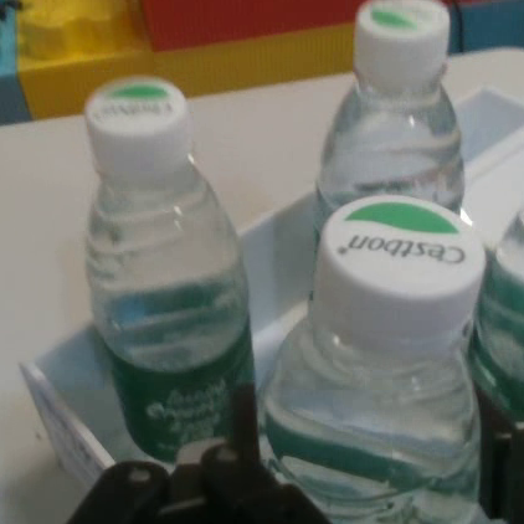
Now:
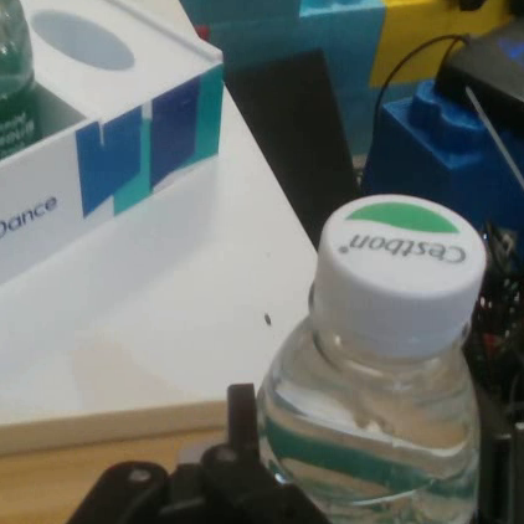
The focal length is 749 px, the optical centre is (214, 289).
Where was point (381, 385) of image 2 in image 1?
moved
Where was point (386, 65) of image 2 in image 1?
out of view
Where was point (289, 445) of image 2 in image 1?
moved
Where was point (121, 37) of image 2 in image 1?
out of view
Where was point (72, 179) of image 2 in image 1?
out of view
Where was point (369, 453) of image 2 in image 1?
moved
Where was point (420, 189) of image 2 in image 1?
out of view
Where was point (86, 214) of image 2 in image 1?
out of view
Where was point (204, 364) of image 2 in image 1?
out of view
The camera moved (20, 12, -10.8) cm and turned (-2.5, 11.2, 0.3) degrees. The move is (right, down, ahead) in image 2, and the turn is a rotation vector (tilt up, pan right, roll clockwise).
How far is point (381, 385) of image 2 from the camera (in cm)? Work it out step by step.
Match in image 1: it moved, so can't triangulate
Depth by eye ≈ 15.5 cm
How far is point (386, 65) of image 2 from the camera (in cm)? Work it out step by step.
Match in image 1: out of view, so can't triangulate
Depth by eye ≈ 130.7 cm
